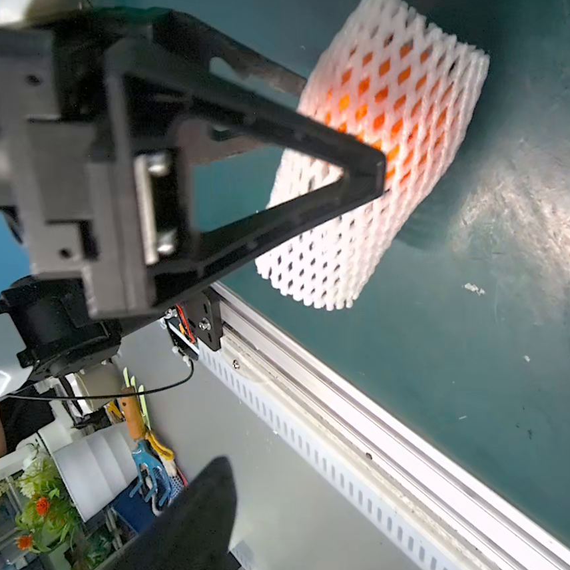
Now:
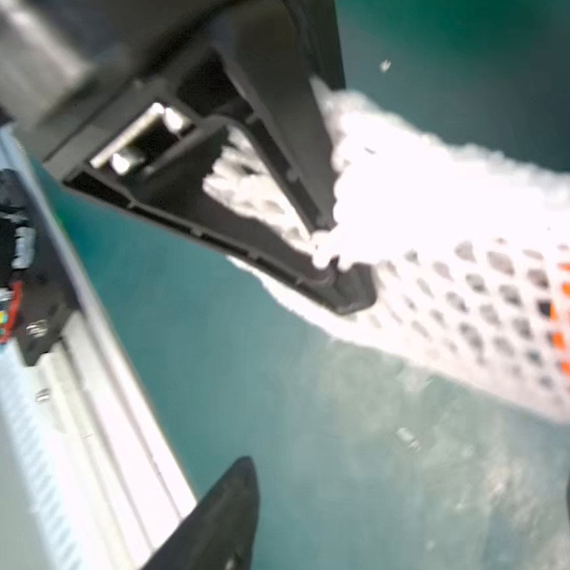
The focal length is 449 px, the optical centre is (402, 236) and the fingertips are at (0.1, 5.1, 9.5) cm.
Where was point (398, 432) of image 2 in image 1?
[465, 287]
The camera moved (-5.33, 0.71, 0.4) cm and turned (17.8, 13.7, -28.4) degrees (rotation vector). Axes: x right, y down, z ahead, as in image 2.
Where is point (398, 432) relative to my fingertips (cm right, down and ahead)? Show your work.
Same point in image 1: (465, 287)
Lens distortion: small
Without the rotation = (465, 287) rotated by (-17.8, -13.7, 28.4) degrees = (290, 433)
Parallax in x = 290 - 398 = -108 px
Pixels from centre = 290 - 402 = -112 px
Depth = (focal length × move right - pixels from centre × move ahead) / parallax = (449 × (-5.33) - (-112) × 0.4) / (-108) = (-2393.17 - (-44.8)) / (-108) = -2348.37 / (-108) = 21.7 cm
Right of the camera ≈ -0.2 cm
Down from the camera ≈ 8.9 cm
From the fingertips = (right, down, depth) - fingertips = (-0.2, 8.9, 21.7) - (0.1, 5.1, 9.5) = (-0.3, 3.8, 12.2) cm
Between the fingers? no
